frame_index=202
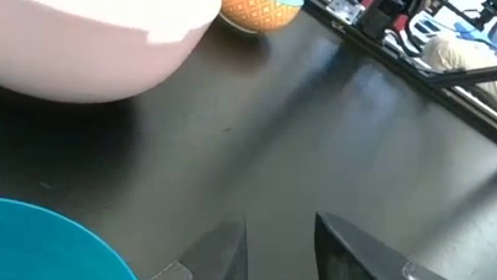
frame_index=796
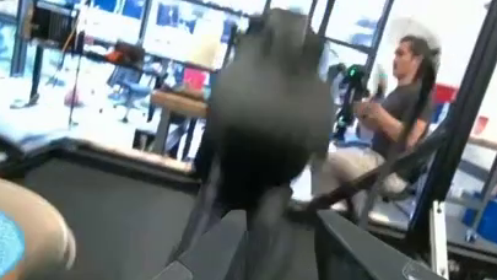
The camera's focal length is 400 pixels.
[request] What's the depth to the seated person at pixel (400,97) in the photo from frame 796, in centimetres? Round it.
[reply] The camera is separated from the seated person at pixel (400,97) in the photo from frame 796 by 217 cm.
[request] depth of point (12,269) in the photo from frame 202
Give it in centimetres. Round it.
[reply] The camera depth at point (12,269) in the photo from frame 202 is 17 cm.
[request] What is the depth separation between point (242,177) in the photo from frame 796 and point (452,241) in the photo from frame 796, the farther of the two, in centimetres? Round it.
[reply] Point (452,241) in the photo from frame 796 sits deeper in the scene than point (242,177) in the photo from frame 796, by 61 cm.
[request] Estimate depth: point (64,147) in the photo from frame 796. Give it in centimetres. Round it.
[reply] The depth of point (64,147) in the photo from frame 796 is 80 cm.
